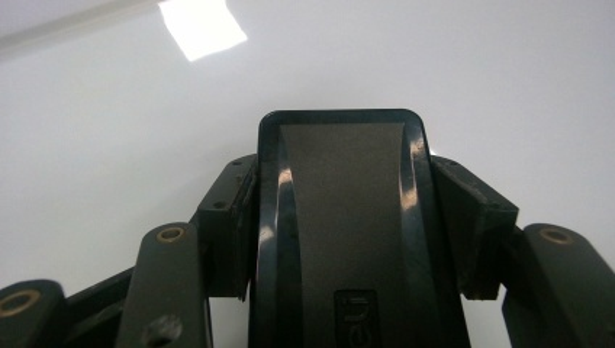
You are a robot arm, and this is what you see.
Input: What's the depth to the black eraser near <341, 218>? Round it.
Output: Its depth is about 3 inches.
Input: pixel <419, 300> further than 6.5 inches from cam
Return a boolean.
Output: false
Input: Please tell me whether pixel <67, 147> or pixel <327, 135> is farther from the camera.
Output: Pixel <67, 147>.
